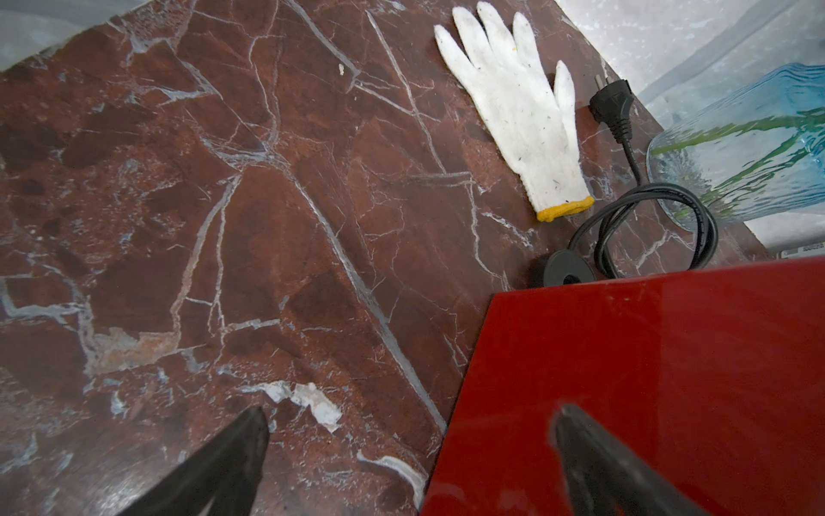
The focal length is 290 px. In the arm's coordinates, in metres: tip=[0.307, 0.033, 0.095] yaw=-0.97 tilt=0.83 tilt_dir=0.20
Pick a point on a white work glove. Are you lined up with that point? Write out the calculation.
White work glove: at (528, 117)
Going straight down, the gripper lands at: (354, 386)
Gap right in the picture ≈ 0.148 m
Gap up in the picture ≈ 0.211 m
Picture right, in the arm's axes = (cos(yaw), sin(yaw)) = (cos(-0.97), sin(-0.97)) = (0.565, -0.825)
Picture up, in the arm's axes = (-sin(yaw), cos(yaw)) = (0.825, 0.565)
Move = gap right · picture right + gap up · picture up = 0.148 · (0.565, -0.825) + 0.211 · (0.825, 0.565) = (0.258, -0.003) m
New position = tip + move = (0.307, 0.033) + (0.258, -0.003) = (0.565, 0.030) m
Distance to move = √(0.258² + (-0.003)²) = 0.258 m
Lined up (within 0.02 m)? 0.258 ≥ 0.02, so no
